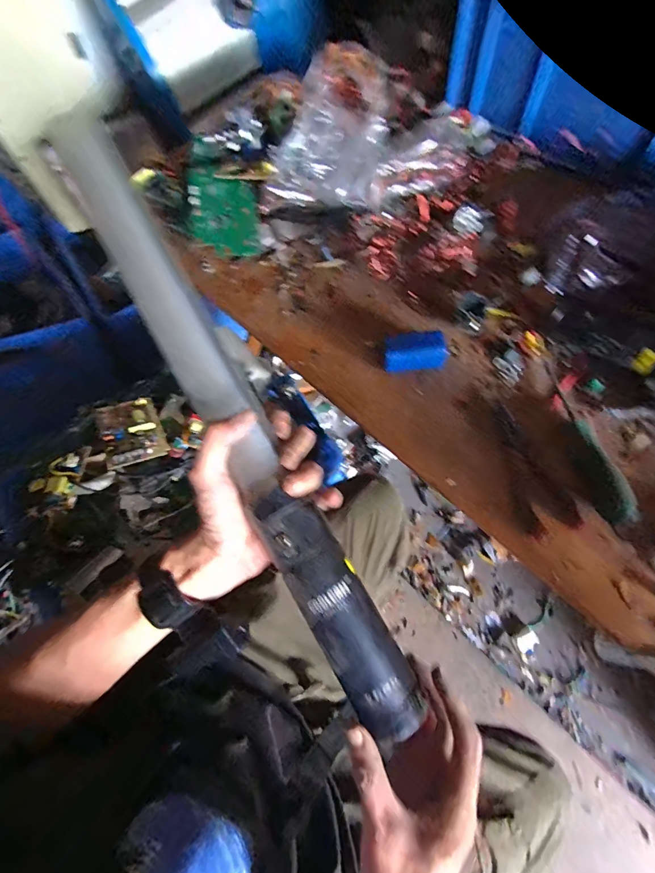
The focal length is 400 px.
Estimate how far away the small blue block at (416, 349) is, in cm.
45.4
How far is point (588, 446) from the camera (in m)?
0.401
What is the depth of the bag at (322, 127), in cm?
58.9
